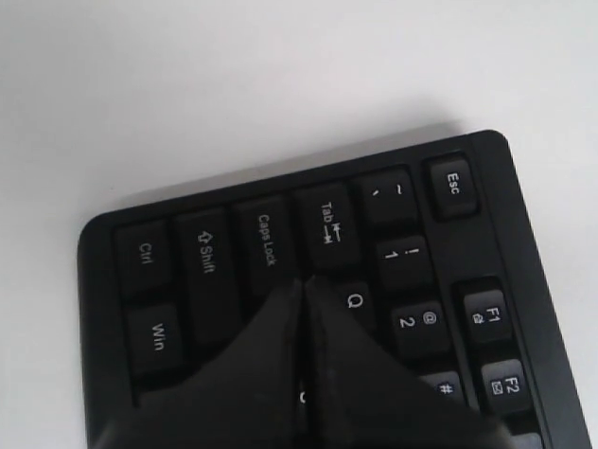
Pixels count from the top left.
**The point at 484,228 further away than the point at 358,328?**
Yes.

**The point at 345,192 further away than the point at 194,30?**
No.

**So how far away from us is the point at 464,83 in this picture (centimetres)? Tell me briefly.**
Close to 16.3 cm.

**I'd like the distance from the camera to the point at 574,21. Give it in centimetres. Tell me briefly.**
The camera is 16.2 cm from the point at 574,21.

